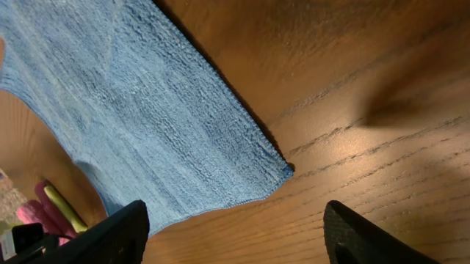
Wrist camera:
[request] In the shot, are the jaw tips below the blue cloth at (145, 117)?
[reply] yes
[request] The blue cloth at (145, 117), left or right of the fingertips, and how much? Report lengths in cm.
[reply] left by 7.3
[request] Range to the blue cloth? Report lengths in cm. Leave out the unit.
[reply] 19.9
